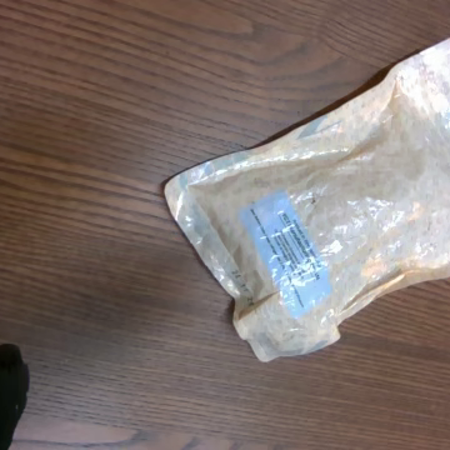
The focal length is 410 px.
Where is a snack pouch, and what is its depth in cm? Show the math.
Pixel: (345, 213)
Endpoints: (311, 122), (395, 289)
Size in the image = √((395 - 311)² + (289 - 122)²) = 187 px
True size ≈ 13.0 cm
Depth = focal length × true size / size in the image = 410 × 13.0 / 187 = 28.5 cm
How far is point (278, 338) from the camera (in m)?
0.264
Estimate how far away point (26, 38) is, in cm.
24.1
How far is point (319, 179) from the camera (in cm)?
26.4
